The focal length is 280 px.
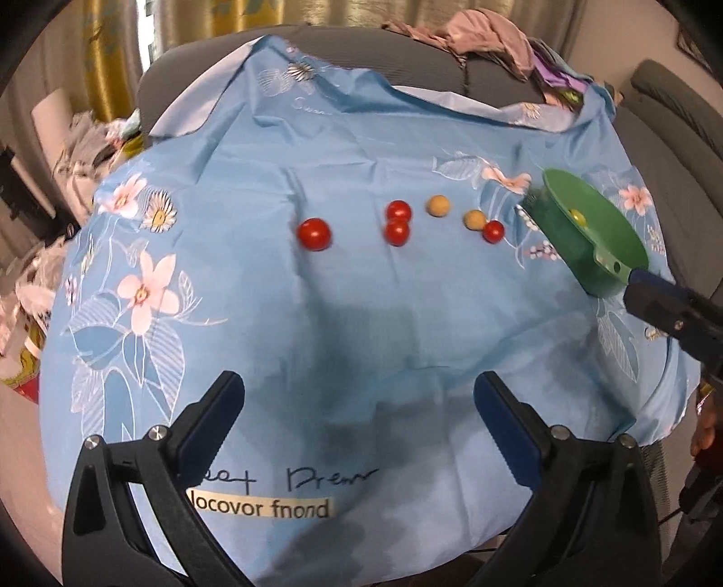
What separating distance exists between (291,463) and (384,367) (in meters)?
0.098

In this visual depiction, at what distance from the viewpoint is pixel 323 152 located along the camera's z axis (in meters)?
0.320

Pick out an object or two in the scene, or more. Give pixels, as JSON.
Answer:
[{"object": "bowl", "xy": [601, 235]}]

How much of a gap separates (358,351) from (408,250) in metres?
0.122

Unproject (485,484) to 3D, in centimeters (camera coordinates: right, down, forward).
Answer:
(8.8, 13.5, 14.9)

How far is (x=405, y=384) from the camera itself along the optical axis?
0.572 ft

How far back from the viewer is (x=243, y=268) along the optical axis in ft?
0.768

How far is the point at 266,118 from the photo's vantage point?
1.260 ft

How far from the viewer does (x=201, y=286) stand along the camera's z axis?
0.718ft

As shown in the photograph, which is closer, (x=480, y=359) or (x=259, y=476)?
(x=259, y=476)

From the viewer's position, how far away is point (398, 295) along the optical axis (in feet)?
0.798

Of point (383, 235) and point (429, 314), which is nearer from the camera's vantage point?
point (429, 314)

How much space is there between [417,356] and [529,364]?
3.59 inches

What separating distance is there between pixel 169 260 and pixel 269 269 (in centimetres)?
11.4

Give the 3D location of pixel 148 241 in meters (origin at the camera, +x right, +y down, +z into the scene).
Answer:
(-0.232, -0.059, 0.231)

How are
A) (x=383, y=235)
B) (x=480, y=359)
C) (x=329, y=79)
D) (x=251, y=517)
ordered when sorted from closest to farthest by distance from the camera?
(x=251, y=517) < (x=480, y=359) < (x=383, y=235) < (x=329, y=79)

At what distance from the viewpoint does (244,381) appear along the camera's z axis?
7.13 inches

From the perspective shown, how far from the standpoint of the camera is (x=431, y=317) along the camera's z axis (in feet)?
0.766
